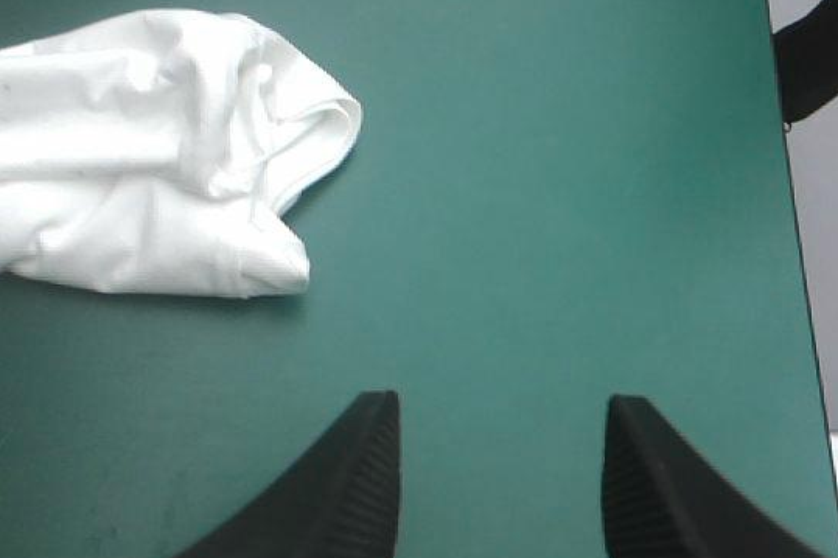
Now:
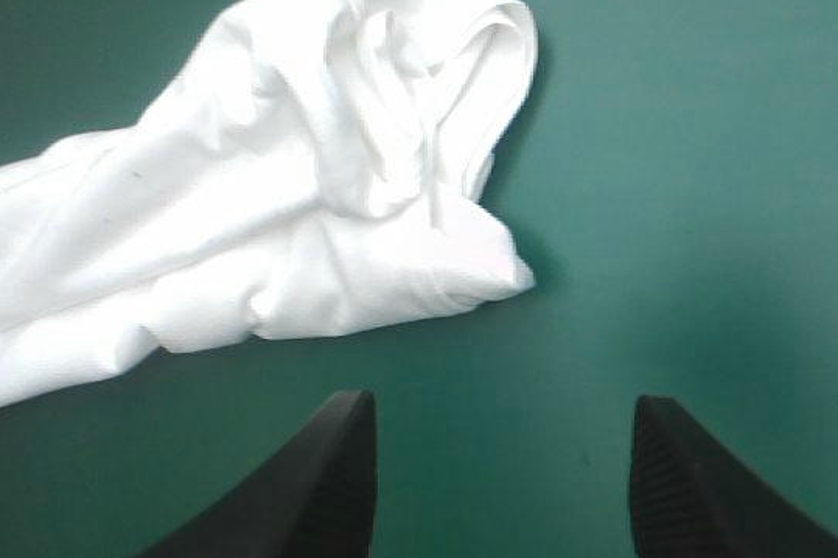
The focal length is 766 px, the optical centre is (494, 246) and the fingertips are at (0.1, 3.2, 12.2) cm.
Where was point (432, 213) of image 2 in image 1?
[251, 212]
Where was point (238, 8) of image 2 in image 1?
[167, 12]
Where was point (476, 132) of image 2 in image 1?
[294, 175]
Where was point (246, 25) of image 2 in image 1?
[177, 25]
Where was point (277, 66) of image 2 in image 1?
[197, 60]
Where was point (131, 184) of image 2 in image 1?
out of view
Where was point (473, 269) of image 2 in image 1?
[276, 257]
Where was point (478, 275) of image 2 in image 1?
[278, 263]
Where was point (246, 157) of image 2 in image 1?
[113, 117]
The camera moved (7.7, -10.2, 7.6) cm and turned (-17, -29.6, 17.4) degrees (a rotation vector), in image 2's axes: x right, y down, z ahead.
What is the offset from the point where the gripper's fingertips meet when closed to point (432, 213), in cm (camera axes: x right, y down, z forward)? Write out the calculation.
Same point in image 1: (251, 212)
Lens distortion: small
With the camera's turn undone = (251, 212) rotated by (17, 29.6, -17.4) degrees = (616, -7)
Shift in y = -7 - 213 = -220 px
Pixels from centre = -7 - 246 = -253 px
Depth = (focal length × move down - pixels from centre × move ahead) / shift = (766 × (-10.2) - (-253) × 7.6) / (-220) = (-7813.2 - (-1922.8)) / (-220) = -5890.4 / (-220) = 26.8 cm
Right of the camera = (x - centre x) × depth / focal length = (432 - 494) × 26.8 / 766 = -2.2 cm
Down from the camera = (y - centre y) × depth / focal length = (213 - 246) × 26.8 / 766 = -1.2 cm
From the fingertips = (right, down, depth) - fingertips = (-2.2, -1.2, 26.8) - (0.1, 3.2, 12.2) = (-2.3, -4.4, 14.6) cm
Between the fingers? no
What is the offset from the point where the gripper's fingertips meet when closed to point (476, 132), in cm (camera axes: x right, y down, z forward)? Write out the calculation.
Same point in image 1: (294, 175)
Lens distortion: small
With the camera's turn undone = (294, 175) rotated by (17, 29.6, -17.4) degrees = (645, -62)
Shift in y = -62 - 132 = -194 px
Pixels from centre = -62 - 246 = -308 px
Depth = (focal length × move down - pixels from centre × move ahead) / shift = (766 × (-10.2) - (-308) × 7.6) / (-194) = (-7813.2 - (-2340.8)) / (-194) = -5472.4 / (-194) = 28.2 cm
Right of the camera = (x - centre x) × depth / focal length = (476 - 494) × 28.2 / 766 = -0.7 cm
Down from the camera = (y - centre y) × depth / focal length = (132 - 246) × 28.2 / 766 = -4.2 cm
From the fingertips = (right, down, depth) - fingertips = (-0.7, -4.2, 28.2) - (0.1, 3.2, 12.2) = (-0.8, -7.4, 16.0) cm
Between the fingers? no
